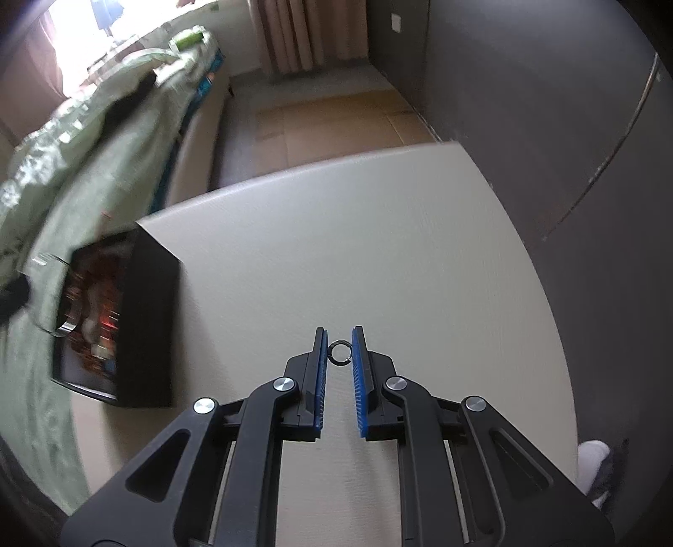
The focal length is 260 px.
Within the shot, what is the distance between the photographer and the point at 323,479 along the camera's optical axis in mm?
116

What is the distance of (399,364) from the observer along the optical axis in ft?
0.467

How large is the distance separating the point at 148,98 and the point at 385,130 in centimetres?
83.1

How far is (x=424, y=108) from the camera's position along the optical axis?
856 millimetres

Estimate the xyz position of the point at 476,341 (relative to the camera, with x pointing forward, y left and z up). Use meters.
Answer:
(0.141, -0.087, -0.044)

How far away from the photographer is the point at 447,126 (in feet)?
2.444

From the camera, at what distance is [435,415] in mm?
64

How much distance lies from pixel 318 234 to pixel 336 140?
0.846m

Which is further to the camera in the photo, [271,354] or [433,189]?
[433,189]

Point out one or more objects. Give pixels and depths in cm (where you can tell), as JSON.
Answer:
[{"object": "cream table", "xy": [378, 252], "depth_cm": 17.3}, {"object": "small silver ring", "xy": [340, 352]}]

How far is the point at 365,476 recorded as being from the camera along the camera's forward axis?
0.115 meters

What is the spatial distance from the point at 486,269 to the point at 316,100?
121.3 cm

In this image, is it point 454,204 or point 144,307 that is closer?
point 144,307

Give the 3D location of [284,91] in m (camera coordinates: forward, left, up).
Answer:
(1.117, 0.283, 0.949)

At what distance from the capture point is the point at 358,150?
857 mm

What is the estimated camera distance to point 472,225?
0.173m

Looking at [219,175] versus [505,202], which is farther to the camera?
[219,175]

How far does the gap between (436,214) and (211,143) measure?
2.949 feet
